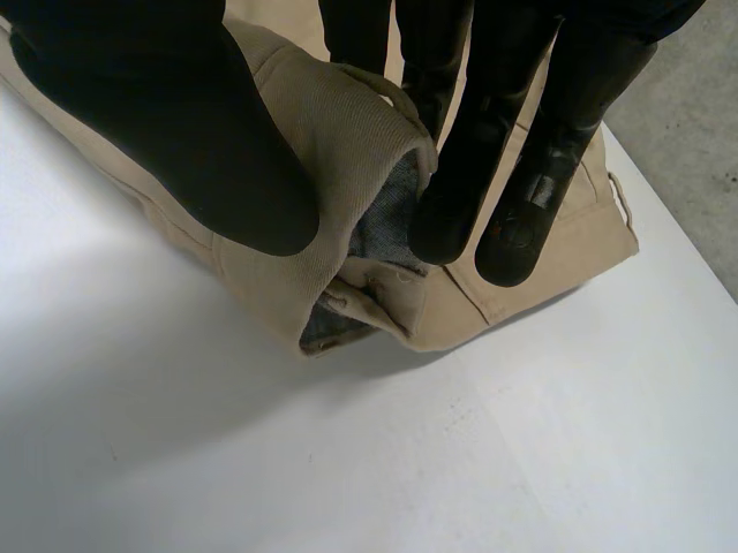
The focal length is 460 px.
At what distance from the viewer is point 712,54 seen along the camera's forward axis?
55.5 cm

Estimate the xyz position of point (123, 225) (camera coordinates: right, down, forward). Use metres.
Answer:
(-0.089, -0.018, 0.168)

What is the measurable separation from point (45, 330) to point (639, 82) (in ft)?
2.38

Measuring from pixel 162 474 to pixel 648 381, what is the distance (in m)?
0.34

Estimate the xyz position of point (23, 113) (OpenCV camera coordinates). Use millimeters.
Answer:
(-127, -59, 167)

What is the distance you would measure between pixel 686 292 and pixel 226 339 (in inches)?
20.32

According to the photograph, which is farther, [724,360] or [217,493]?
[724,360]

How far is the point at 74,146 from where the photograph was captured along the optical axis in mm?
172

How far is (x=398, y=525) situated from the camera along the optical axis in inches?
6.72

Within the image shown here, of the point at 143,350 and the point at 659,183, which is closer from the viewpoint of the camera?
the point at 143,350

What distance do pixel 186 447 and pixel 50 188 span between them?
0.10 m

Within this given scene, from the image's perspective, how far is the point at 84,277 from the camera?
0.15 m

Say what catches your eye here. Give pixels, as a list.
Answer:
- waistband [345, 128]

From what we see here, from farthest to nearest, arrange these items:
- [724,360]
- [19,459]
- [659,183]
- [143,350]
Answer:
[659,183], [724,360], [143,350], [19,459]

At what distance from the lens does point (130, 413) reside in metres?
0.14

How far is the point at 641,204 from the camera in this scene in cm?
57.0

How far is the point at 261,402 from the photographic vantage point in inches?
6.46

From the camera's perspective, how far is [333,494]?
16.3cm
